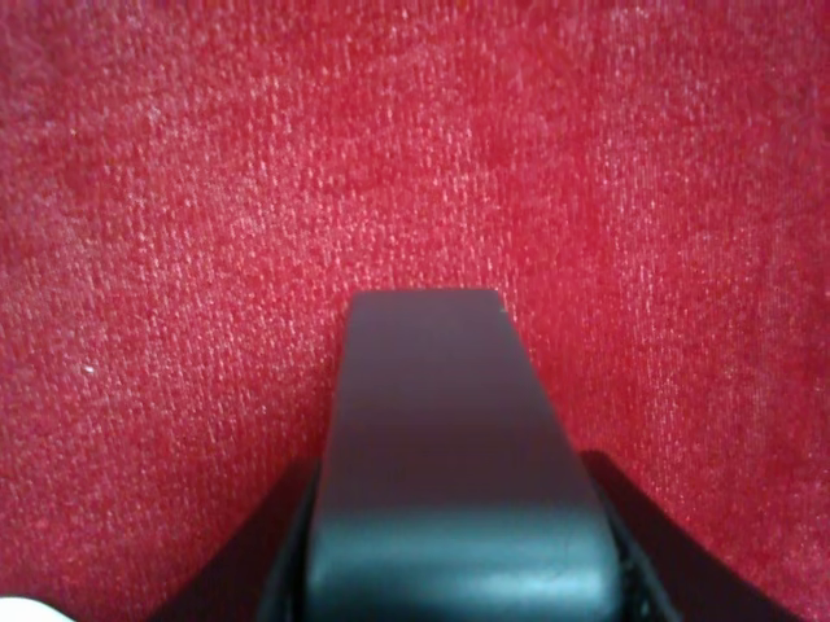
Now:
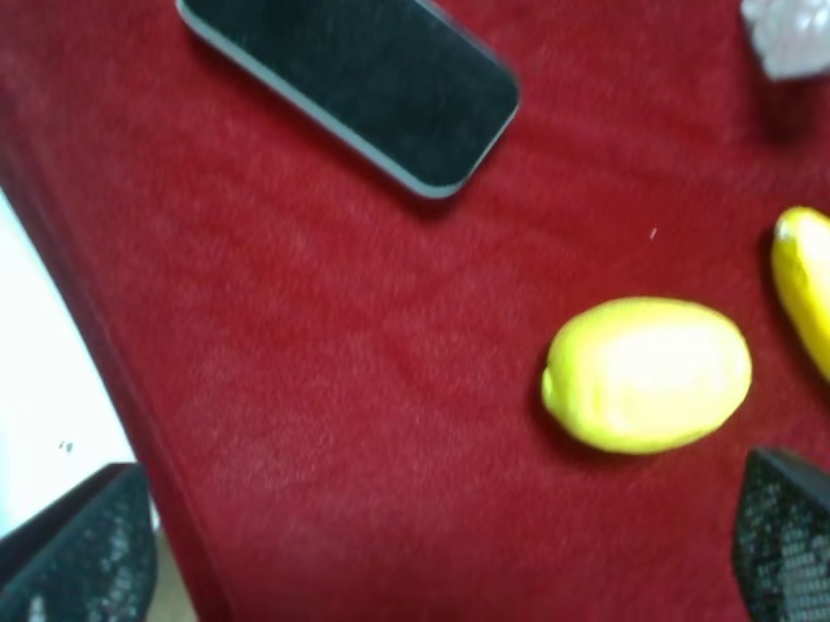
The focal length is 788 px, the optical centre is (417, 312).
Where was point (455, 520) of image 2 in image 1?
out of view
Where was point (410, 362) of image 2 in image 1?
out of view
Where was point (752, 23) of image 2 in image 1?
out of view
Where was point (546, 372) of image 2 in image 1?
out of view
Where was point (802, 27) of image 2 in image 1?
out of view
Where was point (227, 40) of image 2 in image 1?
out of view
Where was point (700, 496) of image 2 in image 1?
out of view
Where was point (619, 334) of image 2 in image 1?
out of view
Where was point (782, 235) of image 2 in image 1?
out of view
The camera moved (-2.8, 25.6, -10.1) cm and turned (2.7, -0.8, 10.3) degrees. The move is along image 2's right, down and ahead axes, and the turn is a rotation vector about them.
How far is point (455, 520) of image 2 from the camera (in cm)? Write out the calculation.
Same point in image 1: out of view, so can't triangulate
Depth by eye ≈ 36.2 cm
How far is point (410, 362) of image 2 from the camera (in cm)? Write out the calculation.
Same point in image 1: out of view, so can't triangulate
Depth by eye ≈ 34.6 cm
